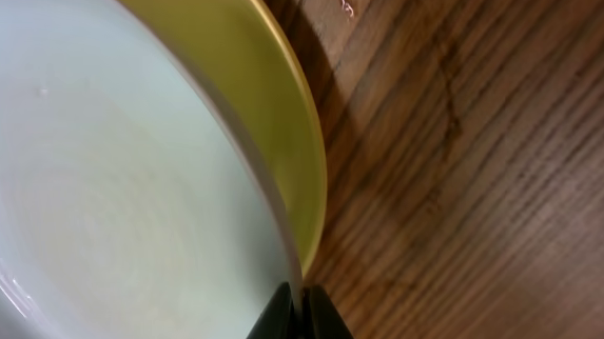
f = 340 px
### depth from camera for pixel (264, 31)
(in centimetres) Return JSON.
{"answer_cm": 11.6}

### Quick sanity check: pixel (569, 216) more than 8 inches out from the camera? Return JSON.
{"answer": false}

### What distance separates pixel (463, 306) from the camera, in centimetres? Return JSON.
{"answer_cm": 14.6}

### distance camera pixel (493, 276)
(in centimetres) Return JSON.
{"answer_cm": 13.8}

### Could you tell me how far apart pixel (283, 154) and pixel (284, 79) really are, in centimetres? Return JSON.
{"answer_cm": 2.8}

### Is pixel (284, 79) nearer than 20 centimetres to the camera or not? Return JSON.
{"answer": true}

